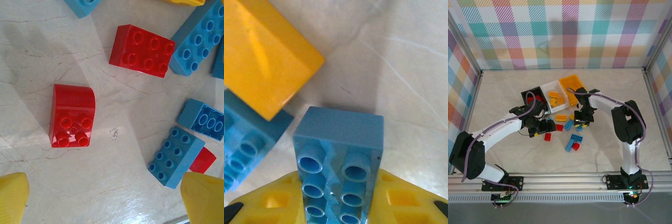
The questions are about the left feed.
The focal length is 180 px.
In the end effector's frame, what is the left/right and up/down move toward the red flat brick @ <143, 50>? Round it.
Shift 3 cm to the right and 5 cm up.
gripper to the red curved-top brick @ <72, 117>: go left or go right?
I'd say left.
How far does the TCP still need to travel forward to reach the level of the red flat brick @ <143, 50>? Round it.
8 cm.
